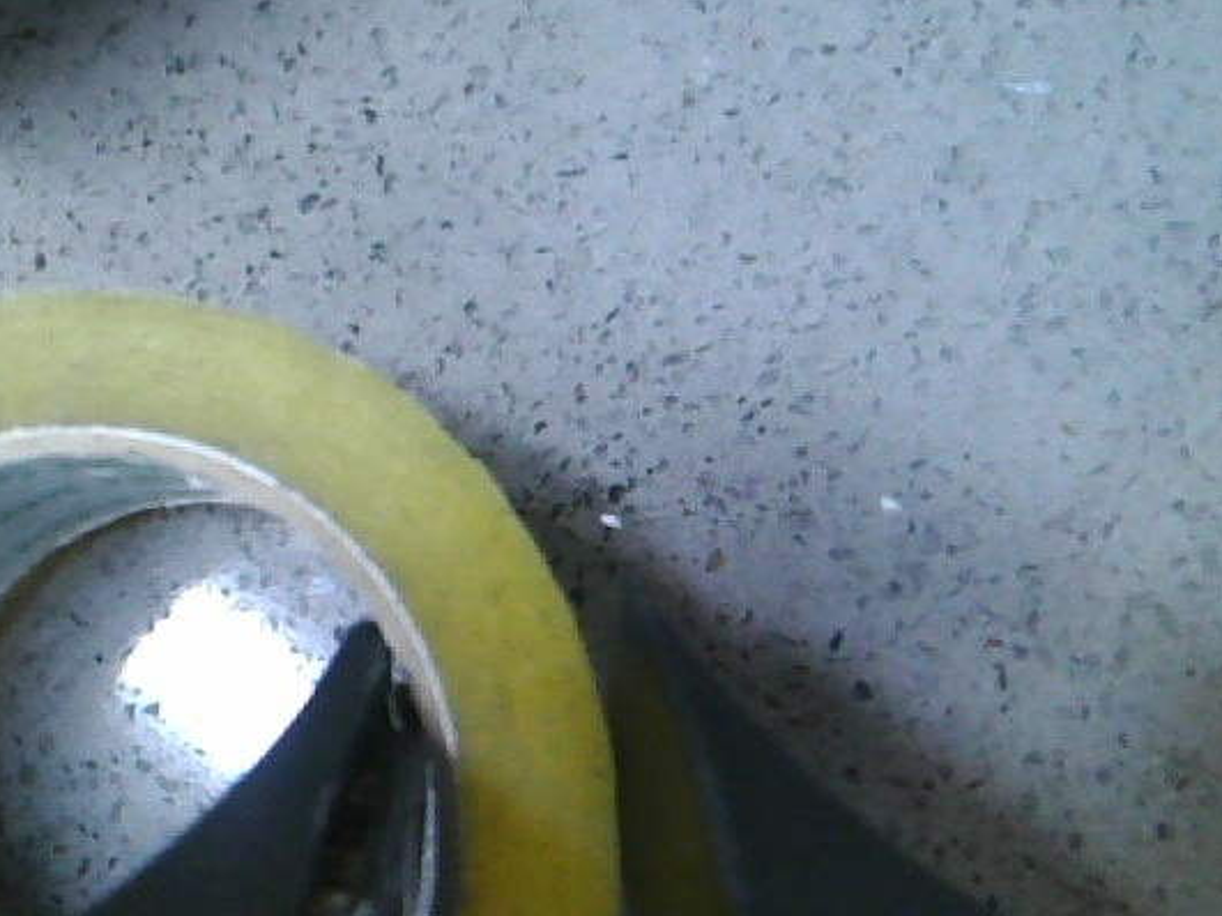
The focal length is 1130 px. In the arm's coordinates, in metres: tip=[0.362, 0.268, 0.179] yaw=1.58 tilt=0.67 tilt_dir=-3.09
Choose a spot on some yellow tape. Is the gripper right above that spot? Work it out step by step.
Yellow tape: at (245, 385)
Where the gripper would land: (518, 703)
Gap right in the picture ≈ -0.025 m
Gap up in the picture ≈ 0.029 m
Picture right, in the arm's axes = (cos(yaw), sin(yaw)) = (cos(1.58), sin(1.58)) = (-0.009, 1.000)
Picture up, in the arm's axes = (-sin(yaw), cos(yaw)) = (-1.000, -0.009)
Move = gap right · picture right + gap up · picture up = -0.025 · (-0.009, 1.000) + 0.029 · (-1.000, -0.009) = (-0.029, -0.025) m
Goal = tip + move = (0.362, 0.268) + (-0.029, -0.025) = (0.333, 0.243) m
Length of the move = √((-0.029)² + (-0.025)²) = 0.038 m
Lined up (within 0.02 m)? 0.038 ≥ 0.02, so no
